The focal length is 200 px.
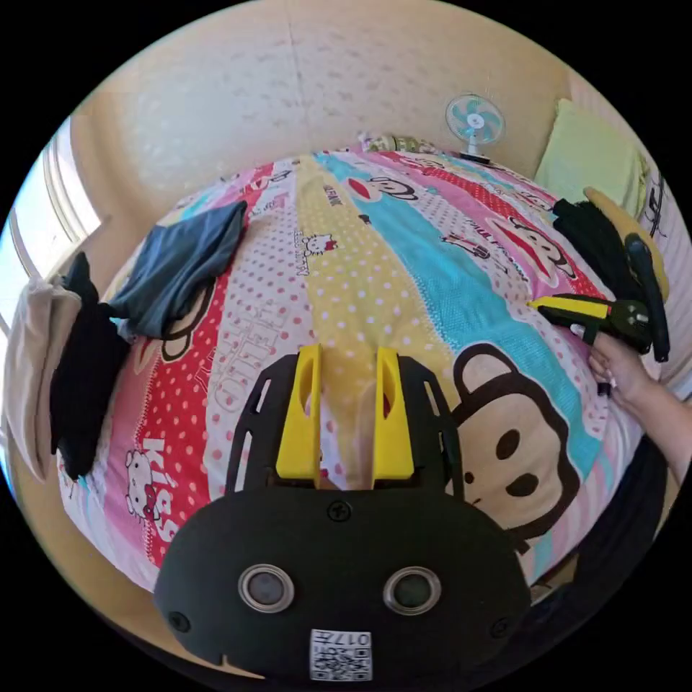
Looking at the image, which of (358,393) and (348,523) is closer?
(348,523)

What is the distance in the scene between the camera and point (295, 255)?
29.6 centimetres

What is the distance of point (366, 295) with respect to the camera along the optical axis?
236mm

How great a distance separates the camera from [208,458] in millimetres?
153

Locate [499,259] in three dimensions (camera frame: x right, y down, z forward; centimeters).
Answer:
(26.6, -16.6, 27.9)

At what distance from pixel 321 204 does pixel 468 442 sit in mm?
527

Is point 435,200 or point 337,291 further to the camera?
point 435,200

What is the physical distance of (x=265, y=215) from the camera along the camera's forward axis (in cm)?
41.0

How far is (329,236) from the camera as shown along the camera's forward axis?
0.32 meters

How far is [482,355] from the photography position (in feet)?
0.60

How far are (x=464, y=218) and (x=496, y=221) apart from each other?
0.322 feet

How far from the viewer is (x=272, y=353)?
0.20 meters

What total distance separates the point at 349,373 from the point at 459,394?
0.10 metres

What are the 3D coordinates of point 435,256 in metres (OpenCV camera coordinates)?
(0.128, -0.146, 0.271)

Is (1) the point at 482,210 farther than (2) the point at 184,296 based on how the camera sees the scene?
Yes

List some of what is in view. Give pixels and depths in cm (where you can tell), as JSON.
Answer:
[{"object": "folded dark blue-grey garment", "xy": [180, 267], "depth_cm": 28.9}, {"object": "light brown thermal shirt", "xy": [618, 215]}]

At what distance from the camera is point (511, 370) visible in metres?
0.17

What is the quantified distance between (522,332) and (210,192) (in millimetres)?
1578
